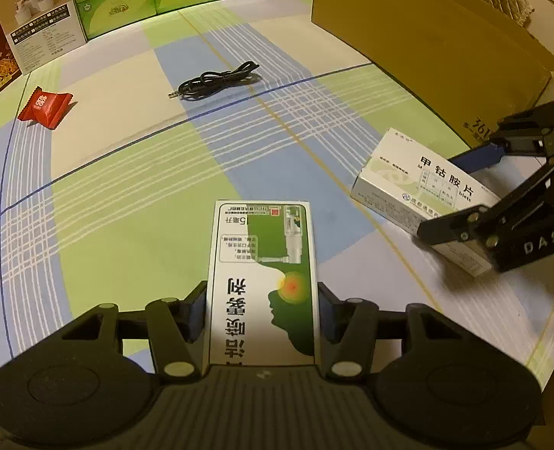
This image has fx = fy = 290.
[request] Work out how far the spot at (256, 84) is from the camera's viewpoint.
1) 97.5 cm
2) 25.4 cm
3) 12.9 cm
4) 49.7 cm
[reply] 2
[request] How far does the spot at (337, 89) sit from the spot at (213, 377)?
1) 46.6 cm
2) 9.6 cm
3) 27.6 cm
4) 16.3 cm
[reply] 3
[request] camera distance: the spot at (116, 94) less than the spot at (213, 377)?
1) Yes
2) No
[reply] 2
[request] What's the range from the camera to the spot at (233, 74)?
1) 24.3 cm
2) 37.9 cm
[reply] 1
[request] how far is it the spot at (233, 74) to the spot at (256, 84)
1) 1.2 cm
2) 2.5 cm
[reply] 2
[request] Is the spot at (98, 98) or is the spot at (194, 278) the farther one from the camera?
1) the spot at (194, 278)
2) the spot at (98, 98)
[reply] 2
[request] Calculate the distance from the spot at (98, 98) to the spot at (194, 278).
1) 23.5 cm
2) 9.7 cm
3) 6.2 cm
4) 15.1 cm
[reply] 1
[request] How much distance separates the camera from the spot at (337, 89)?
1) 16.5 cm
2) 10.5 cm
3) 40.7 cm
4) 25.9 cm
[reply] 4
